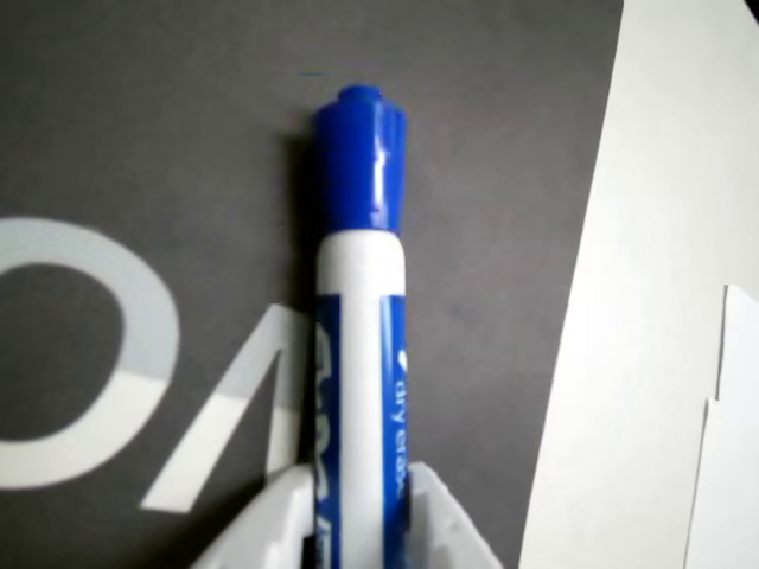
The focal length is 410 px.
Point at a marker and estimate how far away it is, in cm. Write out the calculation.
Pixel: (362, 435)
Edge pixels: (317, 327), (403, 327)
Apparent span = 403 - 317 = 86 px
Physical span ~ 1.5 cm
Distance = focal length * physical span / apparent span = 410 * 1.5 / 86 = 7.2 cm
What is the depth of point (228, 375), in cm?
7.0
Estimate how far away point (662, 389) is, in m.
0.135
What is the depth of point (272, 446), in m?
0.074
